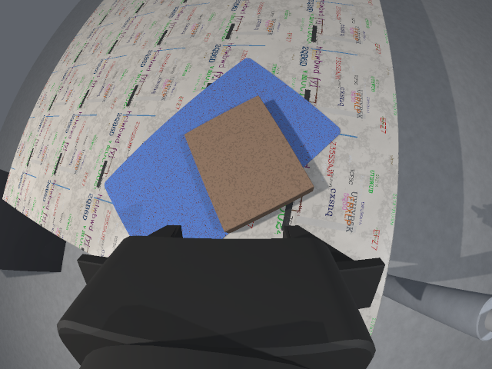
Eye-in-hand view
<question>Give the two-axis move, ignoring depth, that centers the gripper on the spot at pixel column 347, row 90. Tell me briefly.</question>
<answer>About 20.3 centimetres right and 10.8 centimetres up.</answer>
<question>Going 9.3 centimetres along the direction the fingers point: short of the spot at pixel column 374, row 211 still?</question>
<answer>yes</answer>
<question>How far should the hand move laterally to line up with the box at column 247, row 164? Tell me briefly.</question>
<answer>Roughly 0.6 centimetres right for the box at column 247, row 164.</answer>
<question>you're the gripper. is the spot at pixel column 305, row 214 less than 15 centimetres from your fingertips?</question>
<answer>no</answer>
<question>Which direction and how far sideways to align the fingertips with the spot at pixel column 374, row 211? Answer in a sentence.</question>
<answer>It's 21.8 centimetres right.</answer>
